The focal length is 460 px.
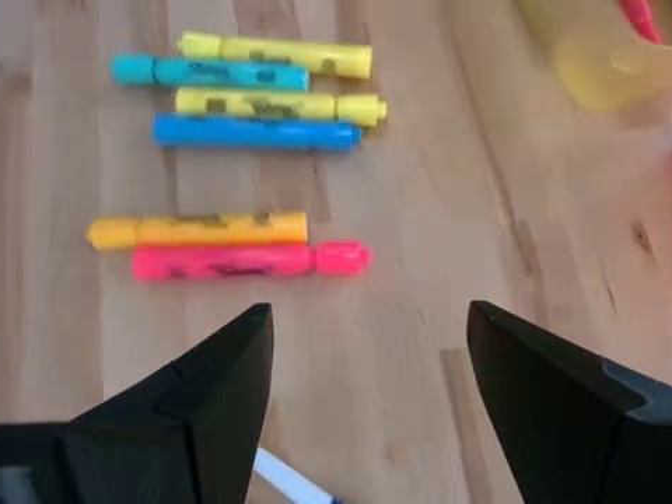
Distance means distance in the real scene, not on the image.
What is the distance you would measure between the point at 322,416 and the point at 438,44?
240 mm

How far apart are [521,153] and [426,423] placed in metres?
0.166

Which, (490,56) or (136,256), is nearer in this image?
(136,256)

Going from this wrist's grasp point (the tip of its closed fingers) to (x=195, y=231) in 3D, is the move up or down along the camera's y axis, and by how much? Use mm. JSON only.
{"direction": "up", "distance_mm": 29}

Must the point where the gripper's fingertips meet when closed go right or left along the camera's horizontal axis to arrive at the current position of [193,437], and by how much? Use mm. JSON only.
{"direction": "left", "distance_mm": 30}

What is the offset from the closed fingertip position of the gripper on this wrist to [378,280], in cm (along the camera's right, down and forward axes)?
(1.3, -0.2, 14.4)

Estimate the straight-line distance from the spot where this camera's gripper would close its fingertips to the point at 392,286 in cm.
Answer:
14.4

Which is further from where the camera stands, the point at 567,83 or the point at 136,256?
the point at 567,83

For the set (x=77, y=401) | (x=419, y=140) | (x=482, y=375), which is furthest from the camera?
(x=419, y=140)

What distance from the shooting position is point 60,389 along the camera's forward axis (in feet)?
0.784

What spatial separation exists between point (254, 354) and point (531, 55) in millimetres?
291

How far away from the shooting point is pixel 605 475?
63 millimetres

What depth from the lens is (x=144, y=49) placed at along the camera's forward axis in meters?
0.298

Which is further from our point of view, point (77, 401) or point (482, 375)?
point (77, 401)

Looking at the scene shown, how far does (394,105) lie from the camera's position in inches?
11.17

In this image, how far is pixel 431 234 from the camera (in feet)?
0.854

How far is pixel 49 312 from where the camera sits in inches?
9.84

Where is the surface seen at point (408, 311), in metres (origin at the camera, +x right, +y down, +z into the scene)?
(0.039, 0.032, 0.248)

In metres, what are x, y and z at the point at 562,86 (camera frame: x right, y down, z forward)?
(0.143, -0.105, 0.286)

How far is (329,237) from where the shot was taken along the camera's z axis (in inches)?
10.25

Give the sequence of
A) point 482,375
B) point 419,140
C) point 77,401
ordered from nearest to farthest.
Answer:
point 482,375, point 77,401, point 419,140

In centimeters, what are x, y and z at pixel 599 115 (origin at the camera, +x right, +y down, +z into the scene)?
(16.4, -8.5, 28.0)

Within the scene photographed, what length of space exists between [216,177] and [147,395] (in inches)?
8.74

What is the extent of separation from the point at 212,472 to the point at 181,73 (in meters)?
0.261

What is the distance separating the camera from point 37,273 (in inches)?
10.09

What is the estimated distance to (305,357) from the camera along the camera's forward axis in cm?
24.2

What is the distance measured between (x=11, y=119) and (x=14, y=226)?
73 millimetres
